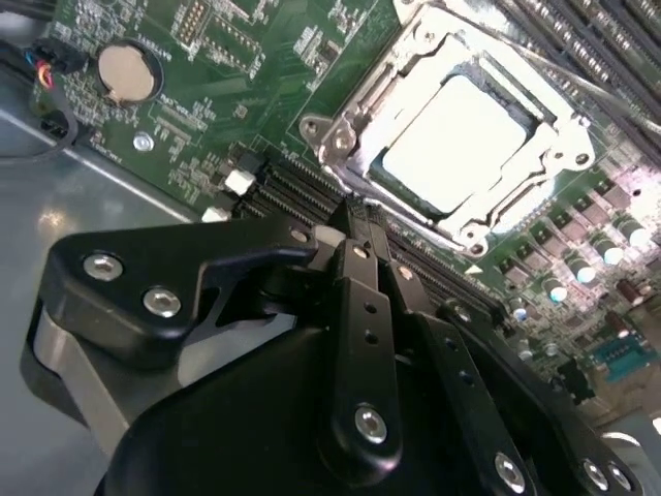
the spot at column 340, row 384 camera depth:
6.7 cm
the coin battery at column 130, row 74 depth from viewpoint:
14.7 cm
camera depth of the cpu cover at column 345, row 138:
15.7 cm
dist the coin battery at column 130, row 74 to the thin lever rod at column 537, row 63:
14.5 cm
